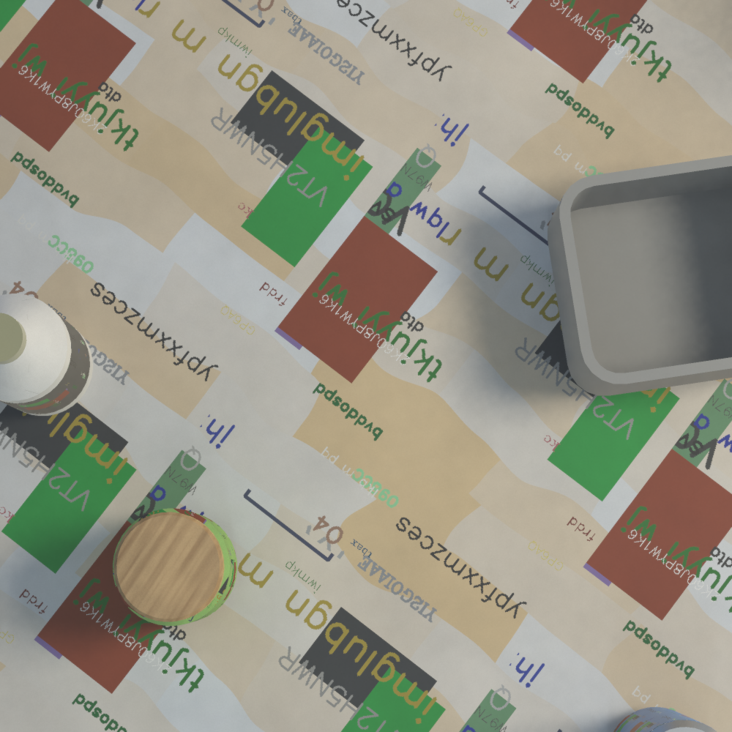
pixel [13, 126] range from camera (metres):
1.34
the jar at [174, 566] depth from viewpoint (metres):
1.20
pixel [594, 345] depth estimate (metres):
1.32
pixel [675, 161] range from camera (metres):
1.34
